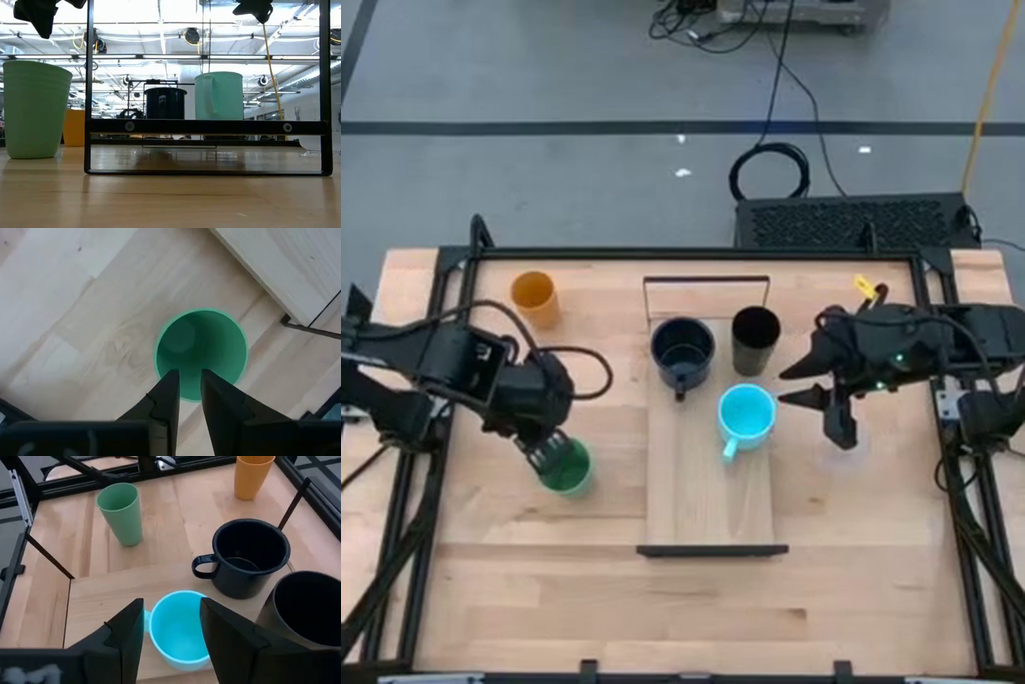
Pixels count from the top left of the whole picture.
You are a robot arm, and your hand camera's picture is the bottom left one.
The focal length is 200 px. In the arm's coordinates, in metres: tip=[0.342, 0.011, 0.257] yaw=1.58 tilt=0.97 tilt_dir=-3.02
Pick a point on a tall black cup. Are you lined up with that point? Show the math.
Tall black cup: at (314, 608)
Spot straight below the gripper: (181, 658)
Offset right in the picture ≈ 0.152 m
Offset up in the picture ≈ 0.050 m
Picture right, in the arm's axes = (cos(yaw), sin(yaw)) = (cos(1.58), sin(1.58)) = (-0.009, 1.000)
Picture up, in the arm's axes = (-sin(yaw), cos(yaw)) = (-1.000, -0.009)
Move = offset right × picture right + offset up × picture up = 0.152 × (-0.009, 1.000) + 0.050 × (-1.000, -0.009) = (-0.051, 0.152) m
Target = tip + move = (0.342, 0.011) + (-0.051, 0.152) = (0.291, 0.163) m
Length of the move = √((-0.051)² + 0.152²) = 0.160 m
Lined up (within 0.02 m)? 0.160 ≥ 0.02, so no
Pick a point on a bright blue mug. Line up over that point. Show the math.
Bright blue mug: at (179, 628)
Spot straight below the gripper: (181, 658)
Offset right in the picture ≈ -0.001 m
Offset up in the picture ≈ 0.056 m
Picture right, in the arm's axes = (cos(yaw), sin(yaw)) = (cos(1.58), sin(1.58)) = (-0.009, 1.000)
Picture up, in the arm's axes = (-sin(yaw), cos(yaw)) = (-1.000, -0.009)
Move = offset right × picture right + offset up × picture up = -0.001 × (-0.009, 1.000) + 0.056 × (-1.000, -0.009) = (-0.056, -0.002) m
Target = tip + move = (0.342, 0.011) + (-0.056, -0.002) = (0.286, 0.009) m
Length of the move = √((-0.056)² + (-0.002)²) = 0.056 m
Lined up already (within 0.02 m)? 0.056 ≥ 0.02, so no
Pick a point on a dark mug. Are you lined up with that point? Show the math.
Dark mug: at (251, 556)
Spot straight below the gripper: (181, 658)
Offset right in the picture ≈ 0.132 m
Offset up in the picture ≈ 0.178 m
Picture right, in the arm's axes = (cos(yaw), sin(yaw)) = (cos(1.58), sin(1.58)) = (-0.009, 1.000)
Picture up, in the arm's axes = (-sin(yaw), cos(yaw)) = (-1.000, -0.009)
Move = offset right × picture right + offset up × picture up = 0.132 × (-0.009, 1.000) + 0.178 × (-1.000, -0.009) = (-0.179, 0.130) m
Target = tip + move = (0.342, 0.011) + (-0.179, 0.130) = (0.163, 0.141) m
Length of the move = √((-0.179)² + 0.130²) = 0.221 m
Lined up (within 0.02 m)? 0.221 ≥ 0.02, so no
